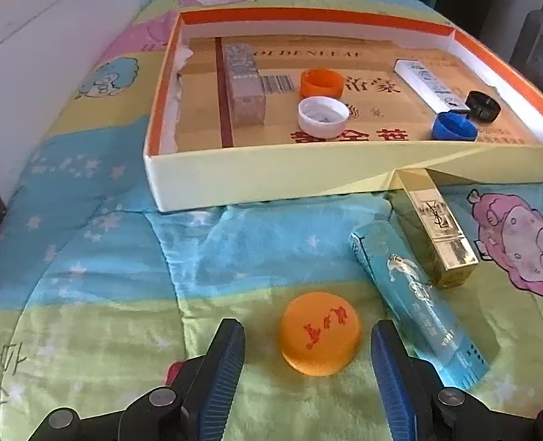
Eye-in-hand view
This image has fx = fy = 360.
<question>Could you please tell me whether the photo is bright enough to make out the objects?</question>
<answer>Yes, the lighting is bright enough to see the objects clearly.</answer>
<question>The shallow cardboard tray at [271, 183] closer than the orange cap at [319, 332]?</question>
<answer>No</answer>
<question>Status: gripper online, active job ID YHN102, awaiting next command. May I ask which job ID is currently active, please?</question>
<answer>YHN102</answer>
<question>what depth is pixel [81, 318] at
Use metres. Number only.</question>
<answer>0.127</answer>
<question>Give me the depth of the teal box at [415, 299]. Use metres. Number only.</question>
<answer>0.128</answer>
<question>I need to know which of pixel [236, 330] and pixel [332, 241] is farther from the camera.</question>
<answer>pixel [332, 241]</answer>
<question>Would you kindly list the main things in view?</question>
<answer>Open box, bottle caps, small boxes, patterned cloth, gripper fingers</answer>
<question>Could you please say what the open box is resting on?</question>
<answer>A colourful patterned cloth</answer>
